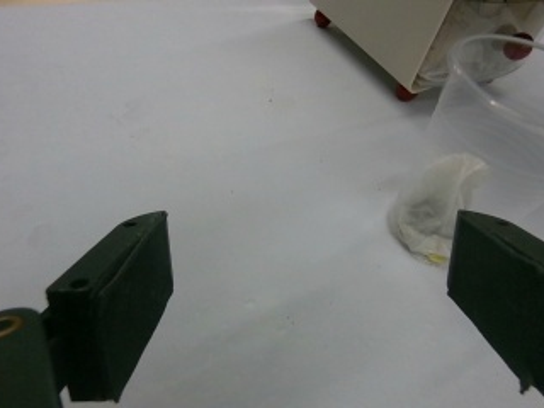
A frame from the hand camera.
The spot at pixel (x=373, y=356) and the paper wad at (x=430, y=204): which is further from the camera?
the paper wad at (x=430, y=204)

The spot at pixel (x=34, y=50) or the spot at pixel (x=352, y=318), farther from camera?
the spot at pixel (x=34, y=50)

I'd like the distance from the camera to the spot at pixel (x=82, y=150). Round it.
0.21 m

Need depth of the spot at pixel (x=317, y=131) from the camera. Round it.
0.25 m

